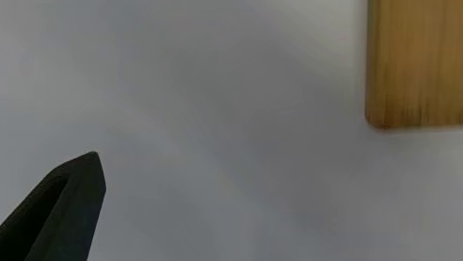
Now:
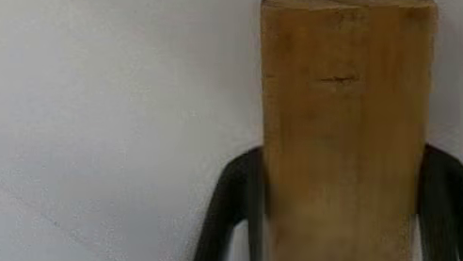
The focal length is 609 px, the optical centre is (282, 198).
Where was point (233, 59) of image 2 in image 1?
out of view
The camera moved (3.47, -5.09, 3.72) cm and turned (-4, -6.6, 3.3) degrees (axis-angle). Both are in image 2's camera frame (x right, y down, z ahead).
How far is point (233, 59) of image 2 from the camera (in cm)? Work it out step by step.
Match in image 1: out of view, so can't triangulate
Depth by eye ≈ 15.9 cm
